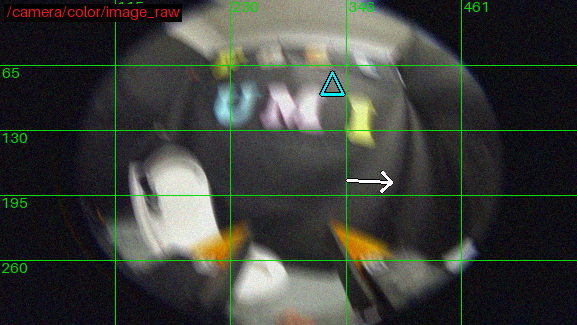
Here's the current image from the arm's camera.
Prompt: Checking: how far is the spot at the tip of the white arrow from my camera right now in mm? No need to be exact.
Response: About 654 mm

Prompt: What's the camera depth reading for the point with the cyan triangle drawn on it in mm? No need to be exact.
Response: About 813 mm

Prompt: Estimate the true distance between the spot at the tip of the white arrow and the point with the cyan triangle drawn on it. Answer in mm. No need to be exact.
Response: About 794 mm

